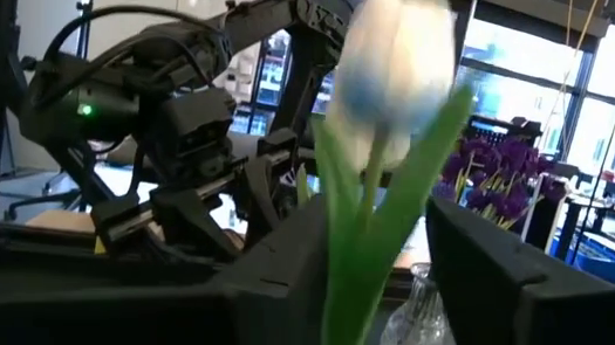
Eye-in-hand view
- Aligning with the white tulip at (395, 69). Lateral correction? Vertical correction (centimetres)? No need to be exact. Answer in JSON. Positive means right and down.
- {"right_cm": 0, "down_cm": -4}
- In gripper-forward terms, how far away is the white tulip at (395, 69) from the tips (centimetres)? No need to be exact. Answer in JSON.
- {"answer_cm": 2}
